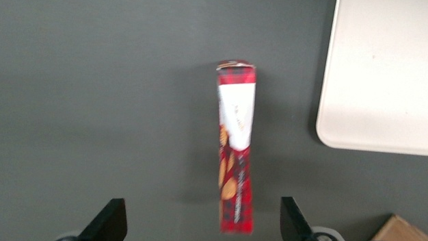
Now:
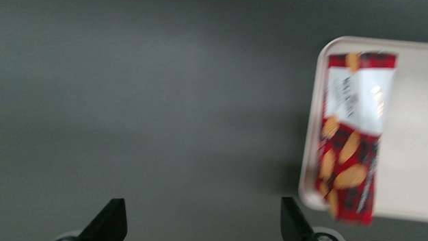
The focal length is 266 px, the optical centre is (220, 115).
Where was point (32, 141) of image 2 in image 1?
[22, 81]
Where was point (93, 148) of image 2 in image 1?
[91, 87]
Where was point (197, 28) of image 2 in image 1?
out of view
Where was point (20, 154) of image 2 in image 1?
[10, 96]
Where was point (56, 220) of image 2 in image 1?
[54, 169]
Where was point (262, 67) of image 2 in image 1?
out of view
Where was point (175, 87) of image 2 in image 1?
[181, 15]
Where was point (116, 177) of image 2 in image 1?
[118, 119]
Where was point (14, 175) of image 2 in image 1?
[4, 120]
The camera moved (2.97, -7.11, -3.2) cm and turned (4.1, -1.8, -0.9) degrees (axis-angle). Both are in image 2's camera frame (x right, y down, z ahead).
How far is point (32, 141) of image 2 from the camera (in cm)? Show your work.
In image 1: (22, 81)
Lens distortion: small
Without the rotation = (22, 81) rotated by (-4.1, 1.8, 0.9) degrees = (36, 98)
Parallax in y = 98 - 141 = -43 px
Pixels from centre = 98 - 115 = -17 px
Depth = (focal length · move down - pixels from centre · move ahead) / parallax = (266 · (-7.11) - (-17) · (-3.2)) / (-43) = (-1891.26 - 54.4) / (-43) = -1945.66 / (-43) = 45.2 cm
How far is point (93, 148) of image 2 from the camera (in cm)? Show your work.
In image 1: (91, 87)
Lens distortion: small
Without the rotation = (91, 87) rotated by (-4.1, 1.8, 0.9) degrees = (102, 104)
Parallax in y = 104 - 148 = -44 px
Pixels from centre = 104 - 115 = -11 px
Depth = (focal length · move down - pixels from centre · move ahead) / parallax = (266 · (-7.11) - (-11) · (-3.2)) / (-44) = (-1891.26 - 35.2) / (-44) = -1926.46 / (-44) = 43.8 cm
